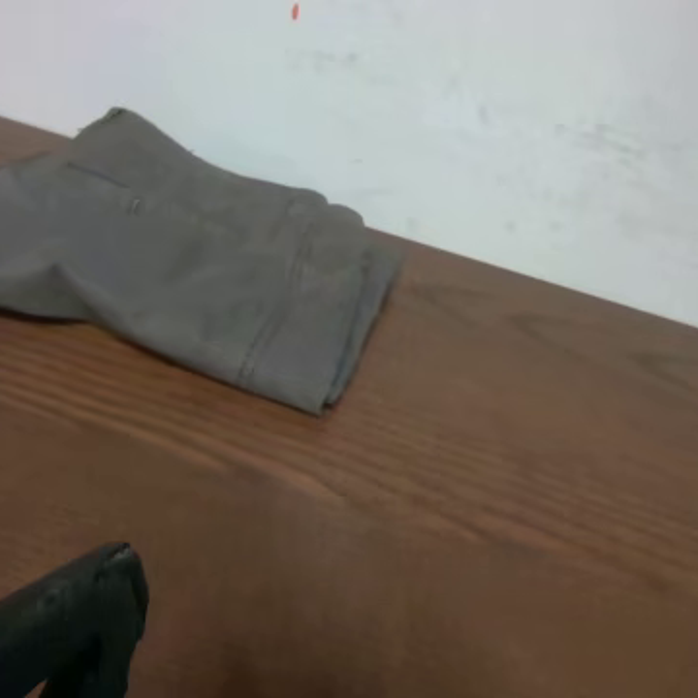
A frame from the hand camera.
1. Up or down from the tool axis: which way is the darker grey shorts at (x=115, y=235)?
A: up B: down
B
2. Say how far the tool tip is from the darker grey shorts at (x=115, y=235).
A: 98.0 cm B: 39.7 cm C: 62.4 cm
B
